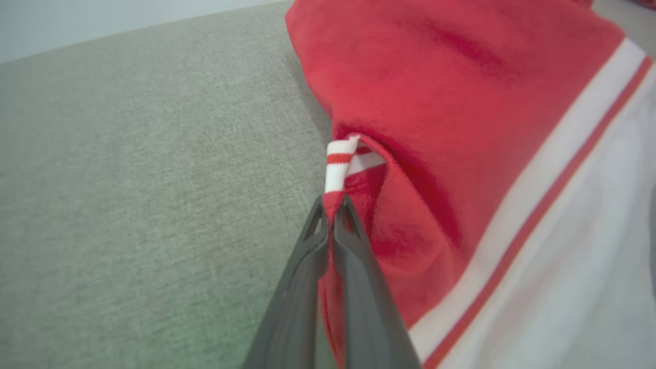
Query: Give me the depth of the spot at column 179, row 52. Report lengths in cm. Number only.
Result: 19.2
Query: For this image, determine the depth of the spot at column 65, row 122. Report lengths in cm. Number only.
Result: 14.5
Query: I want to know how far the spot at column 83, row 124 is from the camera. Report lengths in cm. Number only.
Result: 14.3
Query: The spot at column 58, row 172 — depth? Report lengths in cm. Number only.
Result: 12.3
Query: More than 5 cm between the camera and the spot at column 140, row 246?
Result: Yes
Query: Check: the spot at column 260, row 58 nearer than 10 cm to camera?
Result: No
